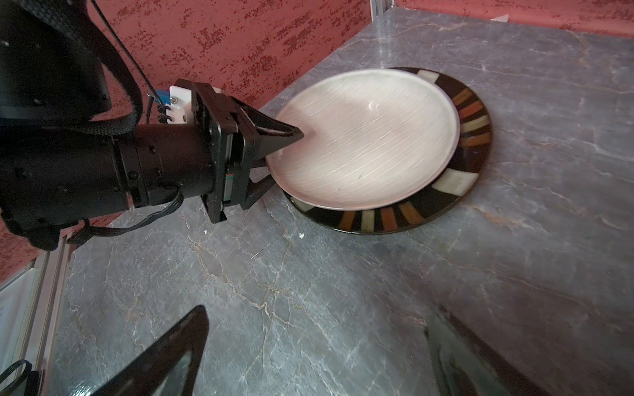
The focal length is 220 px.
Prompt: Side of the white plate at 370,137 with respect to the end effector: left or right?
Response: Right, I think.

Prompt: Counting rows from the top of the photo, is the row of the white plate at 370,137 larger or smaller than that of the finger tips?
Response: The row number is smaller for the white plate at 370,137.

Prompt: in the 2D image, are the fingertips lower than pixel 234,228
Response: Yes.

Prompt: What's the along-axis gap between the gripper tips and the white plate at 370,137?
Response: That'd be 19.3 centimetres.

